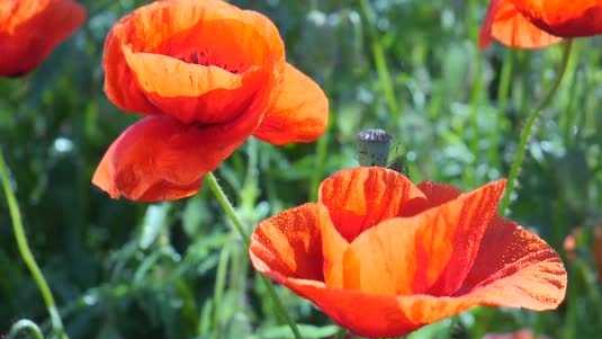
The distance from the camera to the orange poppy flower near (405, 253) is 49.5 centimeters.
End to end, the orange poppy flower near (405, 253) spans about 7.8 centimeters.
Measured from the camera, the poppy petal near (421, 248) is 49.8 centimeters away.
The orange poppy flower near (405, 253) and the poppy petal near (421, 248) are 0.5 centimeters apart.
